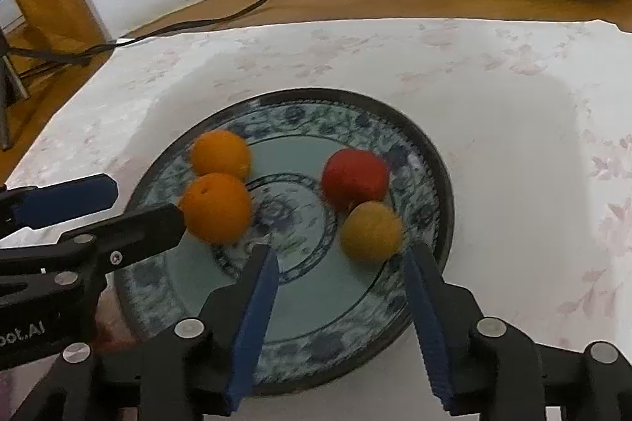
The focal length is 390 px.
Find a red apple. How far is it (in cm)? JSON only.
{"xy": [354, 176], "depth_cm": 17.1}
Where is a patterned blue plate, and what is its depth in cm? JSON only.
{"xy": [337, 310], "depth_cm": 15.5}
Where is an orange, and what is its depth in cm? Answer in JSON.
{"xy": [214, 205], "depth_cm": 17.1}
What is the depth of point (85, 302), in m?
0.085
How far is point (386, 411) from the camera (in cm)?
12.6
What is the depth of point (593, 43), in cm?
24.9
